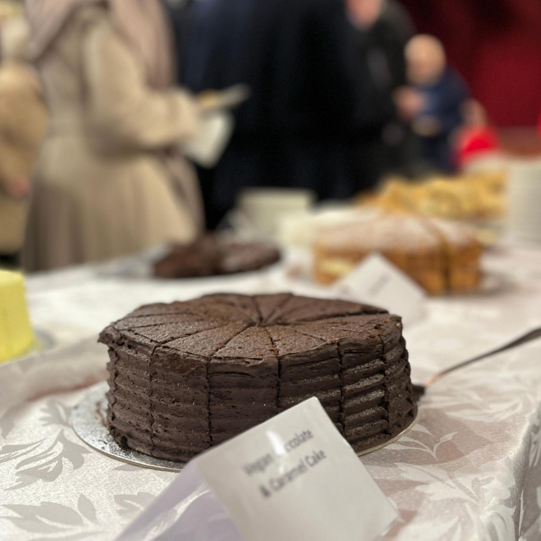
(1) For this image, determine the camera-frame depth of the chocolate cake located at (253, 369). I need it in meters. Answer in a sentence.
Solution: The distance from the camera to the chocolate cake located at (253, 369) is 0.698 m.
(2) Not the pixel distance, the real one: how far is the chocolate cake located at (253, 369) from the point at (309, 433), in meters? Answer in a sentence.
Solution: The Euclidean distance from the chocolate cake located at (253, 369) to the point at (309, 433) measures 0.069 m.
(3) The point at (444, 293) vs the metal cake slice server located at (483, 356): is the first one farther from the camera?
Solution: yes
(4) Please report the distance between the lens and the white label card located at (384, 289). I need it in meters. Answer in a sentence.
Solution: The white label card located at (384, 289) appears at a camera distance of 1.119 m.
